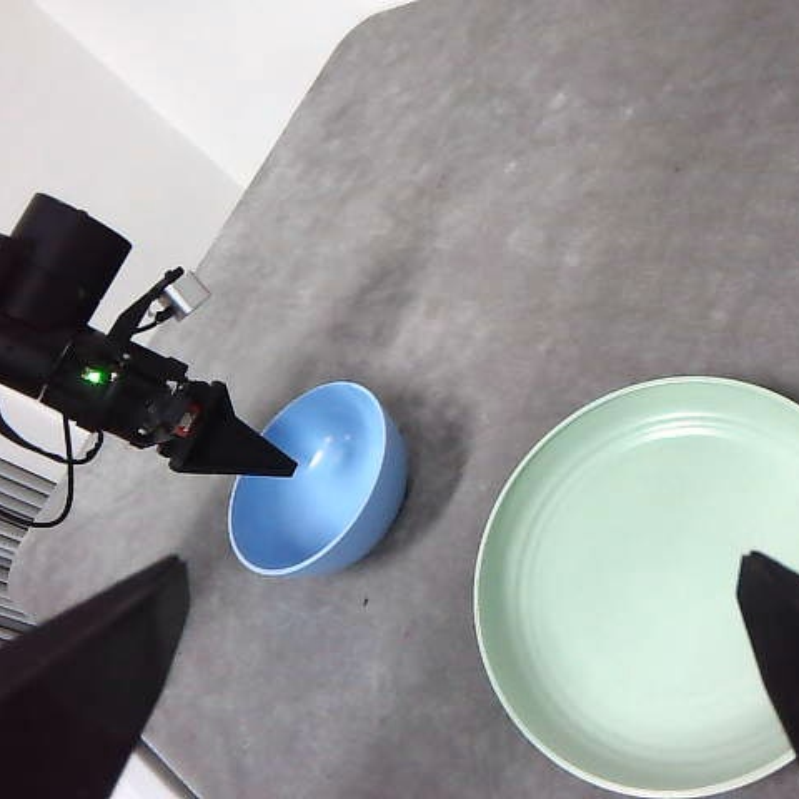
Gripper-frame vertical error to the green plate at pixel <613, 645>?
The gripper should go 173 mm down.
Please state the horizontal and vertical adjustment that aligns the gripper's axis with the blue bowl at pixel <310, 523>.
Go 105 mm left and 196 mm down.
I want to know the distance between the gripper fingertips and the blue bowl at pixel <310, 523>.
About 412 mm.
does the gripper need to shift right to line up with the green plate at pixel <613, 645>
yes
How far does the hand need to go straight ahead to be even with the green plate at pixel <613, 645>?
Roughly 193 mm ahead of the tips.
